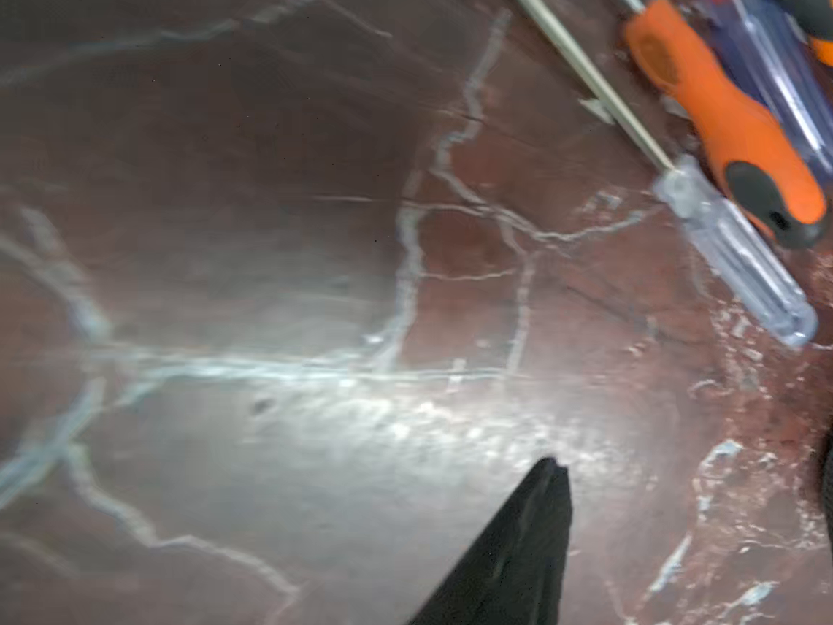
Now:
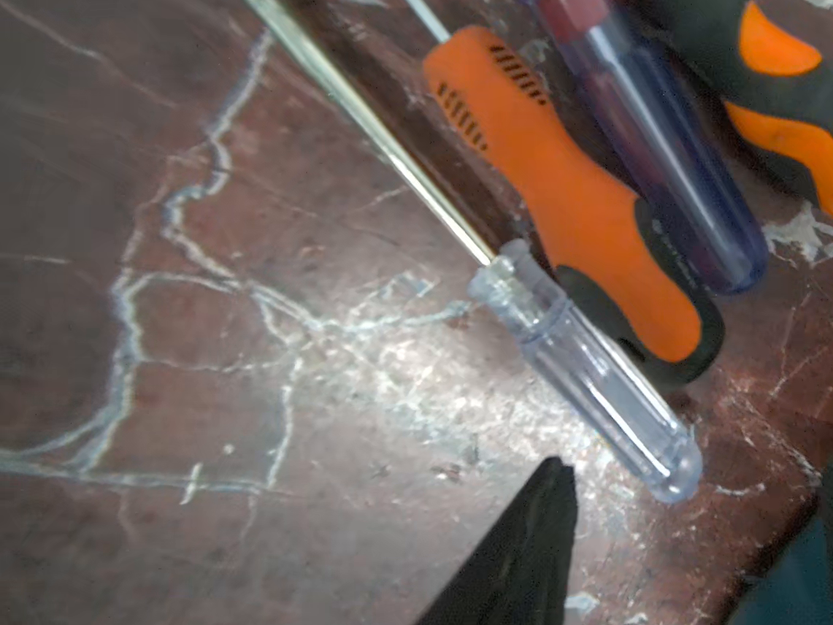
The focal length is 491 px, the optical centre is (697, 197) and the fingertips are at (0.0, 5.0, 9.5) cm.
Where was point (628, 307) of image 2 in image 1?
[781, 187]
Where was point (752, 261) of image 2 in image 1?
out of view
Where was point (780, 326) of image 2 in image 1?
out of view
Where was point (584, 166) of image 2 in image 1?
[736, 91]
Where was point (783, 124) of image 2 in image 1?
out of view
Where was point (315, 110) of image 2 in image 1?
[535, 69]
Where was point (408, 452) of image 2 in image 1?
[609, 337]
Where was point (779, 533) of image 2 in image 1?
out of view
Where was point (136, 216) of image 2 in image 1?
[415, 159]
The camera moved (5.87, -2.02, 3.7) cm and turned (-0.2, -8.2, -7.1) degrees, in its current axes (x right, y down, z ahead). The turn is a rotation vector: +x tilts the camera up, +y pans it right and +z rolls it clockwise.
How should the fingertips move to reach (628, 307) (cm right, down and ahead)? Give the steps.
In image 1: (781, 187)
Lens distortion: small
With the camera's turn undone = (781, 187) rotated by (0.2, 8.2, 7.1) degrees = (856, 200)
Parallax in x = 856 - 628 = 228 px
Pixels from centre = 856 - 697 = 159 px
Depth = (focal length * move right - pixels from centre * move ahead) / parallax = (491 * 5.87 - 159 * 3.7) / 228 = (2882.17 - 588.3) / 228 = 2293.87 / 228 = 10.1 cm
Right of the camera = (x - centre x) * depth / focal length = (628 - 697) * 10.1 / 491 = -1.4 cm
Down from the camera = (y - centre y) * depth / focal length = (307 - 197) * 10.1 / 491 = 2.3 cm
Offset = (right, down, depth) - fingertips = (-1.4, 2.3, 10.1) - (0.0, 5.0, 9.5) = (-1.4, -2.7, 0.6) cm
Is that point where the fingertips would close? no
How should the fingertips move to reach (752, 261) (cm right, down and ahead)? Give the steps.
In image 1: out of view, so can't triangulate
Depth by eye ≈ 11.6 cm
Right of the camera = (x - centre x) * depth / focal length = (752 - 697) * 11.6 / 491 = 1.3 cm
Down from the camera = (y - centre y) * depth / focal length = (261 - 197) * 11.6 / 491 = 1.5 cm
Offset = (right, down, depth) - fingertips = (1.3, 1.5, 11.6) - (0.0, 5.0, 9.5) = (1.3, -3.5, 2.1) cm
Is that point where the fingertips would close? no
